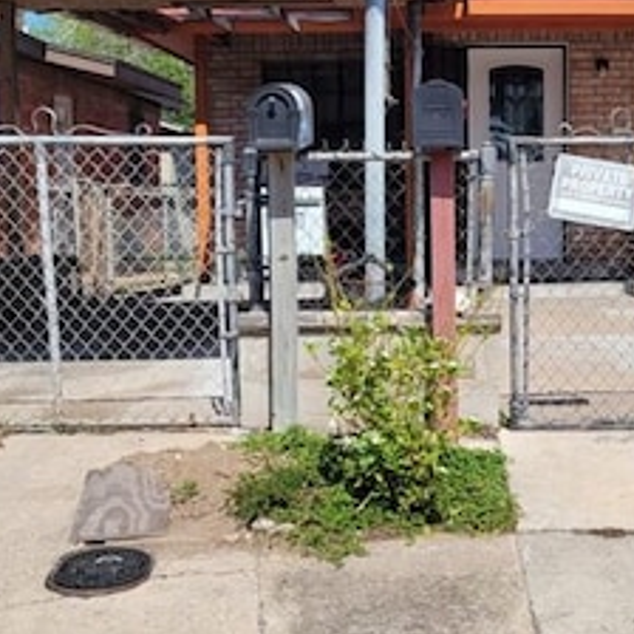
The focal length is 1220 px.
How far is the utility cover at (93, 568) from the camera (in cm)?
433.4
